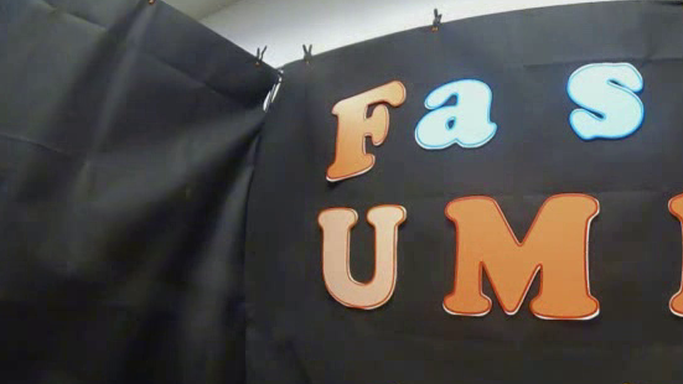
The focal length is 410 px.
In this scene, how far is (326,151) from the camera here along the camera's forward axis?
127.7 cm

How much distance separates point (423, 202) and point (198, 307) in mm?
782

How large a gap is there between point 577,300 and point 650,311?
152 millimetres

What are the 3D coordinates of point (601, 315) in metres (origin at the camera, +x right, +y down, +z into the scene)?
(0.483, 0.276, 0.627)

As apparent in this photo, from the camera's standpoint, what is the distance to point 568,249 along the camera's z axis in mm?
706

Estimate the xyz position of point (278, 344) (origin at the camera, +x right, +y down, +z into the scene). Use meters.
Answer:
(-0.226, 0.505, 1.155)

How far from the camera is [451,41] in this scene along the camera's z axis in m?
1.145

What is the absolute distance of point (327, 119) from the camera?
1.338m

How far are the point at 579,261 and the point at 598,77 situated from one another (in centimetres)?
52.5

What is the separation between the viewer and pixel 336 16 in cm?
185.0

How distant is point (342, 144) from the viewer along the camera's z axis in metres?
1.242

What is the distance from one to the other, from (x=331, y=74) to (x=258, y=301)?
0.906 m

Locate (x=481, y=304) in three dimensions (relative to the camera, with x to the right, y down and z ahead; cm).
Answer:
(28.6, 27.4, 79.2)

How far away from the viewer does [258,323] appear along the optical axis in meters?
1.230

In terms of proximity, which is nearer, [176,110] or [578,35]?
[578,35]

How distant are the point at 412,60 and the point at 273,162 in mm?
605

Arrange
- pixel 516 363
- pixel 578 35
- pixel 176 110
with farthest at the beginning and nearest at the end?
1. pixel 176 110
2. pixel 578 35
3. pixel 516 363

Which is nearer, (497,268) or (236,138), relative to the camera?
(497,268)

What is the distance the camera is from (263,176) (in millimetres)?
1438

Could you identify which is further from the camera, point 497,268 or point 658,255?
point 497,268

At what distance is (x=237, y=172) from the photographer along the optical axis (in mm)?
1438

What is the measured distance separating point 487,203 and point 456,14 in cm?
98.3

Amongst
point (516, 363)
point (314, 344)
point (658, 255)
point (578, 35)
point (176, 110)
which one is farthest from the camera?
point (176, 110)
